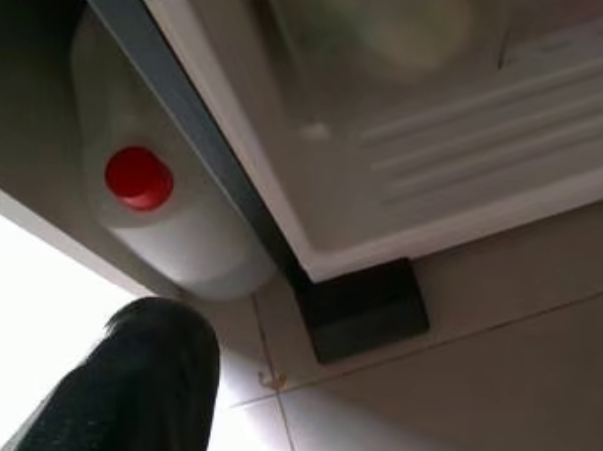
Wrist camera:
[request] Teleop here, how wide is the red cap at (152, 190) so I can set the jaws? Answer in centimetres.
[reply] 4.3 cm.
